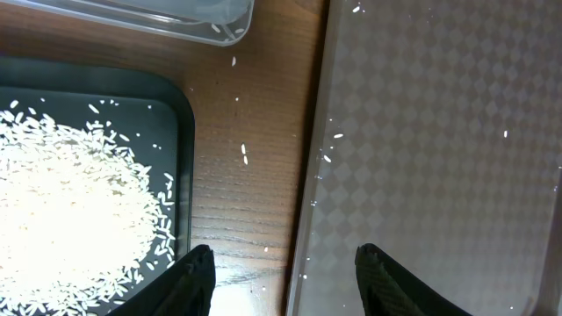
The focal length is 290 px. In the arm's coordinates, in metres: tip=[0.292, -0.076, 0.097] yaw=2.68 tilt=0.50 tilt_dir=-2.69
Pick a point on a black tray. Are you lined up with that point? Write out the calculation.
Black tray: at (54, 87)
Where the gripper would land: (232, 196)
Offset right in the picture ≈ -0.101 m
Offset up in the picture ≈ 0.068 m
Picture right, in the arm's axes = (cos(yaw), sin(yaw)) = (cos(2.68), sin(2.68)) = (-0.895, 0.445)
Picture up, in the arm's axes = (-sin(yaw), cos(yaw)) = (-0.445, -0.895)
Move = offset right * picture right + offset up * picture up = -0.101 * (-0.895, 0.445) + 0.068 * (-0.445, -0.895) = (0.060, -0.106) m
Goal = tip + move = (0.292, -0.076) + (0.060, -0.106) = (0.352, -0.182) m
Length of the move = sqrt(0.060^2 + (-0.106)^2) = 0.122 m
Lined up (within 0.02 m)? 0.122 >= 0.02, so no
